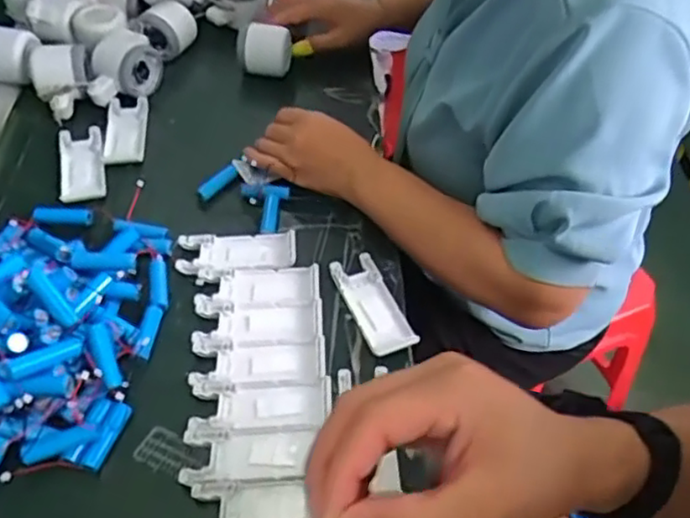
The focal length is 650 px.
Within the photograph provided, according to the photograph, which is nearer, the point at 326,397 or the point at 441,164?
the point at 326,397

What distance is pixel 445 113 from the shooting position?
22.73 inches

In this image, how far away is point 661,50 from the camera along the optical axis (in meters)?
0.452

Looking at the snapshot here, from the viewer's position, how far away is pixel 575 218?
1.597 ft

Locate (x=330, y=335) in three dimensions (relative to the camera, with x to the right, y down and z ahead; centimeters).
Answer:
(-1.1, 6.4, 55.6)

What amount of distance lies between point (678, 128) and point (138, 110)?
1.852ft

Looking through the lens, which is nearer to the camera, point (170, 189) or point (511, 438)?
point (511, 438)

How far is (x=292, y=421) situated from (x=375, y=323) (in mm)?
112

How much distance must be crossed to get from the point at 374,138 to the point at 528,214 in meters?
0.286

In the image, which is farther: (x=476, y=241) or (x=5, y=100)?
(x=5, y=100)

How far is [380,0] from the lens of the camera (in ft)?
2.645

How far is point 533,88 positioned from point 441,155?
136mm

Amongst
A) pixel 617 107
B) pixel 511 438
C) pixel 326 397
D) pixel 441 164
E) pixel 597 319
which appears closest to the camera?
pixel 511 438

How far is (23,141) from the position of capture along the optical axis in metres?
0.738

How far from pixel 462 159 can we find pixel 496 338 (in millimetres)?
262

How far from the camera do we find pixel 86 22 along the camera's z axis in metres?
0.798

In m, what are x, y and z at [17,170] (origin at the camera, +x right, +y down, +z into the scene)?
(-0.330, -0.090, 0.697)

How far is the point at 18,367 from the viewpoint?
0.479 meters

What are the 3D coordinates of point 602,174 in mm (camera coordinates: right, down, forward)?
(197, -65, 483)

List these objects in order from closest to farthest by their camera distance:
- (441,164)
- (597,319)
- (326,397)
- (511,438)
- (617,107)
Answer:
1. (511,438)
2. (617,107)
3. (326,397)
4. (441,164)
5. (597,319)

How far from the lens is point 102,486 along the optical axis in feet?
1.579

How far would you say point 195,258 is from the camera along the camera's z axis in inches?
24.19

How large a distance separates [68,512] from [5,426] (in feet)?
0.243
